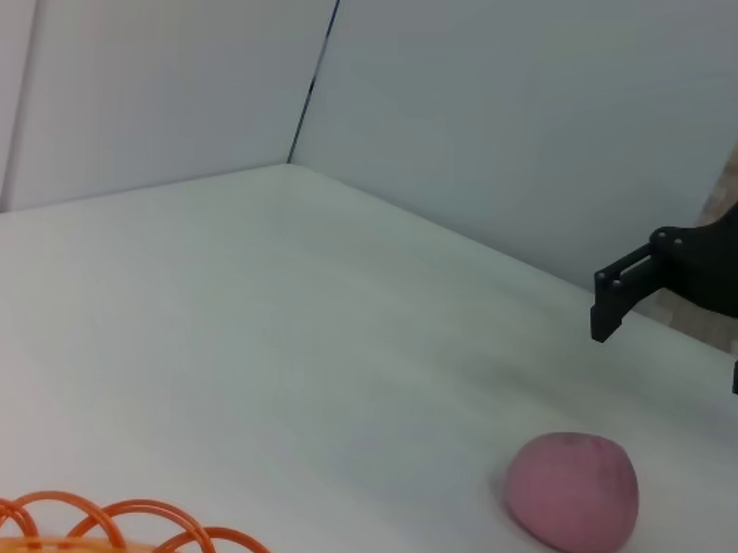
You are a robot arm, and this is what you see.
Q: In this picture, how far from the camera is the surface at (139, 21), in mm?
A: I'd estimate 635 millimeters.
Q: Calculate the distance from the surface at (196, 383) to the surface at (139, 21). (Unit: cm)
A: Roughly 29.5 centimeters.
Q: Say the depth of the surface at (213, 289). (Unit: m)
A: The depth is 0.583 meters.
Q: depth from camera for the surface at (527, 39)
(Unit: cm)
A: It's about 84.6 centimeters away.
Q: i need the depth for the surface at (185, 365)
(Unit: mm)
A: About 482 millimeters.
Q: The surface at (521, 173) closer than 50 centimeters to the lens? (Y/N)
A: N
